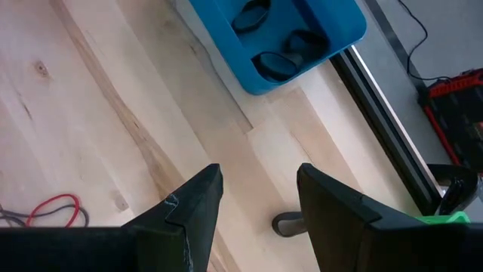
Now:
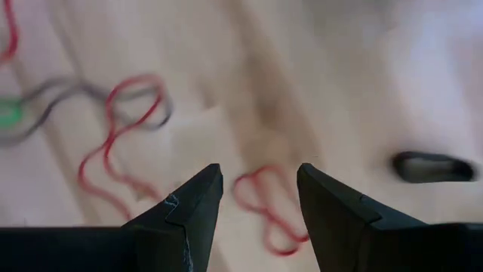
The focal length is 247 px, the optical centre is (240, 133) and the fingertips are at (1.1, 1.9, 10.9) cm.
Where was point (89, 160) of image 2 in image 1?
out of view
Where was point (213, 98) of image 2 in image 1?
[125, 202]
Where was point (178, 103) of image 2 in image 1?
[95, 211]
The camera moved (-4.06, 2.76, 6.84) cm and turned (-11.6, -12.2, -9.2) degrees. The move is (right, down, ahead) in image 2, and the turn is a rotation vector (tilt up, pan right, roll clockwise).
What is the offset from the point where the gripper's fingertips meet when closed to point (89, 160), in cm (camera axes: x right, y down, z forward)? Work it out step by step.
In image 1: out of view, so can't triangulate
Depth by eye ≈ 18.7 cm
Right of the camera = (x − centre x) × depth / focal length = (89 − 240) × 18.7 / 247 = -11.4 cm
Down from the camera = (y − centre y) × depth / focal length = (160 − 133) × 18.7 / 247 = 2.0 cm
From the fingertips = (right, down, depth) − fingertips = (-11.4, 2.0, 18.7) − (1.1, 1.9, 10.9) = (-12.5, 0.1, 7.8) cm
Between the fingers? no
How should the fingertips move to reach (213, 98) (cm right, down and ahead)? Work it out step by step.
In image 1: (125, 202)
Lens distortion: small
Corrected for the turn = (125, 202) rotated by (11.6, 12.2, 9.2) degrees = (182, 134)
Parallax in y = 134 − 98 = 36 px
Pixels from centre = 134 − 133 = 1 px
Depth = (focal length × move down − pixels from centre × move ahead) / parallax = (247 × 2.76 − 1 × 6.84) / 36 = (681.72 − 6.84) / 36 = 674.88 / 36 = 18.7 cm
Right of the camera = (x − centre x) × depth / focal length = (213 − 240) × 18.7 / 247 = -2.0 cm
Down from the camera = (y − centre y) × depth / focal length = (98 − 133) × 18.7 / 247 = -2.6 cm
From the fingertips = (right, down, depth) − fingertips = (-2.0, -2.6, 18.7) − (1.1, 1.9, 10.9) = (-3.1, -4.5, 7.8) cm
Between the fingers? no
